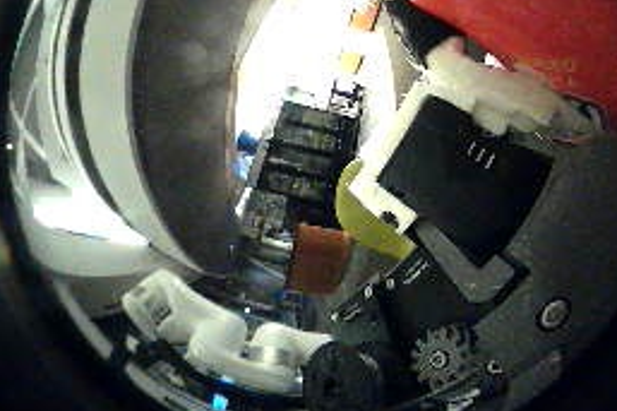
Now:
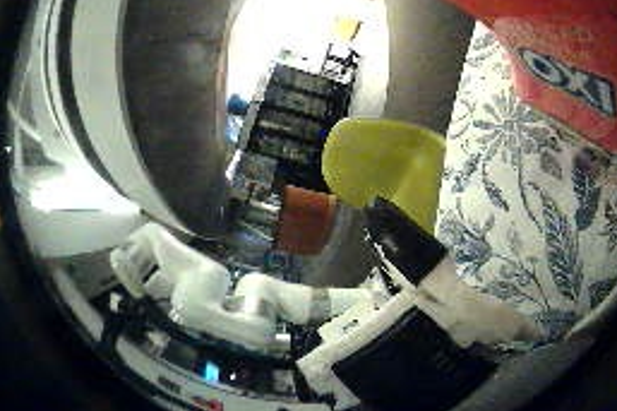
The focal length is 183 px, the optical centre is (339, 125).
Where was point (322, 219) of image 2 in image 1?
[338, 257]
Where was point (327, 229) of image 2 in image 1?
[343, 267]
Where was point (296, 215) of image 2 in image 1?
[310, 252]
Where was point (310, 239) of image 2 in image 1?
[325, 277]
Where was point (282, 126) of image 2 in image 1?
[291, 162]
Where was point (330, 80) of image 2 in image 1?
[337, 114]
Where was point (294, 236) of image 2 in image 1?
[307, 274]
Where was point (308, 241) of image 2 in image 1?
[323, 280]
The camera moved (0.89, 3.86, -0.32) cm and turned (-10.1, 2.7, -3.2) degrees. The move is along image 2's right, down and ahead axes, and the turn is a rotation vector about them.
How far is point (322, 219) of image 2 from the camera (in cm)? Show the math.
Match in image 1: (338, 257)
Lens distortion: too large to triangulate
Depth ~ 260.9 cm
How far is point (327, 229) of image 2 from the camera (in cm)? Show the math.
Match in image 1: (343, 267)
Lens distortion: too large to triangulate
Depth ~ 263.3 cm
